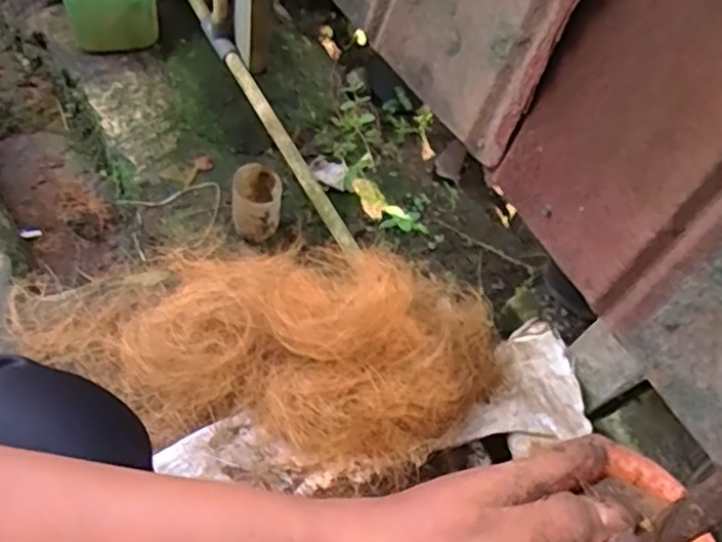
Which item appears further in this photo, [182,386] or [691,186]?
[182,386]

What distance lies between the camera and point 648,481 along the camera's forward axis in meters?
0.303

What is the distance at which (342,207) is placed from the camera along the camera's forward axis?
3.120 feet

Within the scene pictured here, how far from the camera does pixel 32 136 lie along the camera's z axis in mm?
1139

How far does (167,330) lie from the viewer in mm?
705

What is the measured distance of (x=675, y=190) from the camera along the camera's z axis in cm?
54.0

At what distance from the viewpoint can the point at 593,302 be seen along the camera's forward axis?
25.13 inches

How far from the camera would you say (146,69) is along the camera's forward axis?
1041mm

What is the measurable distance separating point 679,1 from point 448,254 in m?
0.487

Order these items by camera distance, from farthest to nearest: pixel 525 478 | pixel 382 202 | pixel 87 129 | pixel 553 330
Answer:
pixel 87 129
pixel 382 202
pixel 553 330
pixel 525 478

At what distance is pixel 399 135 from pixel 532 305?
34.5cm

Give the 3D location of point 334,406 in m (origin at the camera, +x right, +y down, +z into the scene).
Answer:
(-0.029, 0.143, 0.682)

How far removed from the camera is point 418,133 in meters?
1.052

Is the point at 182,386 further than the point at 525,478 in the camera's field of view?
Yes

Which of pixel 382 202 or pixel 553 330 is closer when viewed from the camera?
pixel 553 330

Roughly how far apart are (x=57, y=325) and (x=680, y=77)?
692 mm

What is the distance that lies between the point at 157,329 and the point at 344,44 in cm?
62.0

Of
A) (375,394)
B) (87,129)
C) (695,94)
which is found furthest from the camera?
(87,129)

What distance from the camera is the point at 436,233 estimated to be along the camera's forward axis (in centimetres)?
96.4

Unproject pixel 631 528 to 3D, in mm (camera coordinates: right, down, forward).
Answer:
(109, 105, 268)

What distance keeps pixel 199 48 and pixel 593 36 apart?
0.642 meters

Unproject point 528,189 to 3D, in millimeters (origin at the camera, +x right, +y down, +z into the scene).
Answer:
(165, -80, 680)

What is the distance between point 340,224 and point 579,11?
41.2cm
